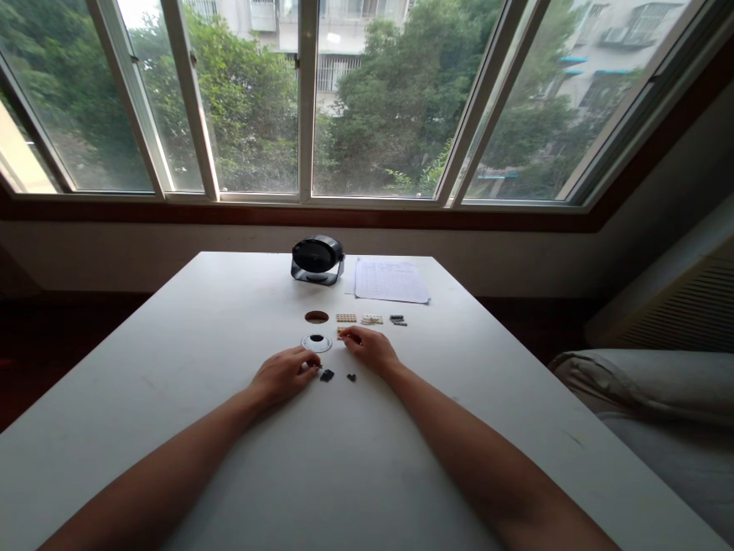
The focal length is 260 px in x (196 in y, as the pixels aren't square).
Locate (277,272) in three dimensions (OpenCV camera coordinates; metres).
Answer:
(-0.302, -0.013, 0.844)

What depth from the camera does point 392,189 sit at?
751.0 cm

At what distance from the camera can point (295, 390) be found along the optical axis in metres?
0.423

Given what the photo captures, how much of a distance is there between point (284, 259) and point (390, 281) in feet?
1.303

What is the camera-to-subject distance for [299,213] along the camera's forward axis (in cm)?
143.8

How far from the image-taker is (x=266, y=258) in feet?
3.083

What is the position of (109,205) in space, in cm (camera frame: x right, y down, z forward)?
(-137.0, -50.6, 114.7)

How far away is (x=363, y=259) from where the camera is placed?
3.260ft

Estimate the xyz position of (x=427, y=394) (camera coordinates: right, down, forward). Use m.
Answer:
(0.085, 0.233, 0.415)

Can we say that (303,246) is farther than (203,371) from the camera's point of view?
Yes

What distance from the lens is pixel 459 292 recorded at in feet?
2.777

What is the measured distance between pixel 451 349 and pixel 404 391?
0.719ft

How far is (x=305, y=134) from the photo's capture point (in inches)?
42.60

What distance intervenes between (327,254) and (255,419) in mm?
522

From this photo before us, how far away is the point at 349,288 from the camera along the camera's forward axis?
0.791 metres

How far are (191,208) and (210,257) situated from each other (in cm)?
60.5

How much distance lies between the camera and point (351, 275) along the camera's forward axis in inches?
34.26

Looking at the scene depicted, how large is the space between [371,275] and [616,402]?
37.50 inches

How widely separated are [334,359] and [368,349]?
8.2 cm
